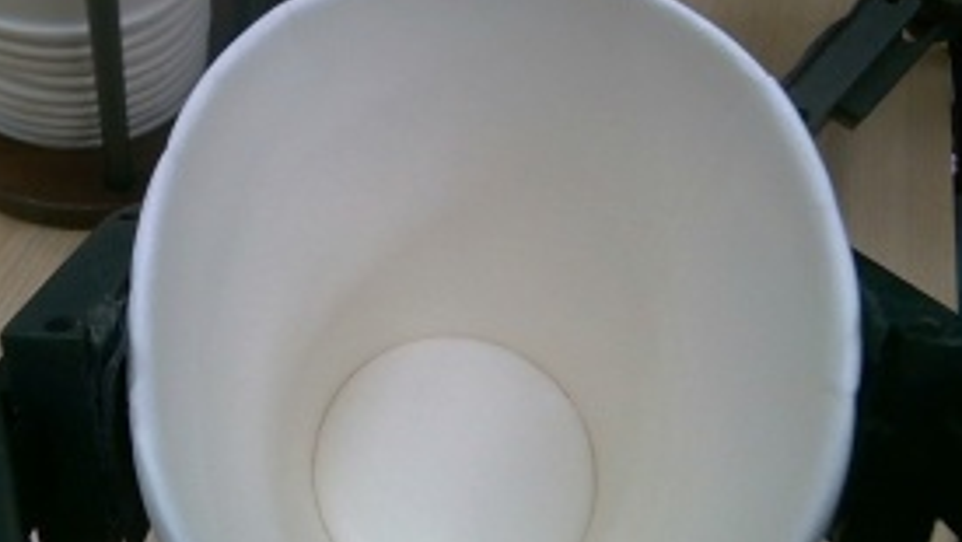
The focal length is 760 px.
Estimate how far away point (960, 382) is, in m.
0.069
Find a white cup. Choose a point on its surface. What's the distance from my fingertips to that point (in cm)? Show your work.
Where the fingertips would meet: at (438, 247), depth ≈ 11.2 cm
White cup: at (498, 330), depth ≈ 12.7 cm
Ahead = object depth - fingertip depth = 12.7 - 11.2 = 1.5 cm
Right of the fingertips ≈ 1.1 cm
Down from the fingertips ≈ 1.4 cm
Total distance = √(ahead² + right² + down²) = √(1.5² + 1.1² + 1.4²) = 2.3 cm
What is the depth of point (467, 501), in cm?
11.3
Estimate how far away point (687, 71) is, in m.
0.081
